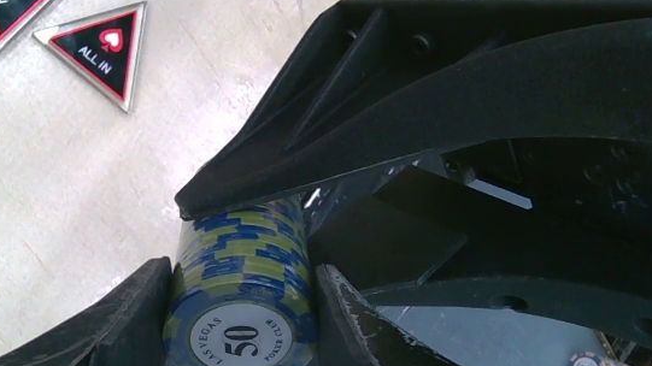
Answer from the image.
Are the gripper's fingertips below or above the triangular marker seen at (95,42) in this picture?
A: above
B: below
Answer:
B: below
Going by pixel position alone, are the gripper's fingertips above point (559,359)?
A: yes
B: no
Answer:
A: yes
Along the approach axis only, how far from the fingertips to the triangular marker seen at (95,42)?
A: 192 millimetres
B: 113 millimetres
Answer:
A: 192 millimetres
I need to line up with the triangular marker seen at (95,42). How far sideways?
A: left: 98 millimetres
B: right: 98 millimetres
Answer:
A: left: 98 millimetres
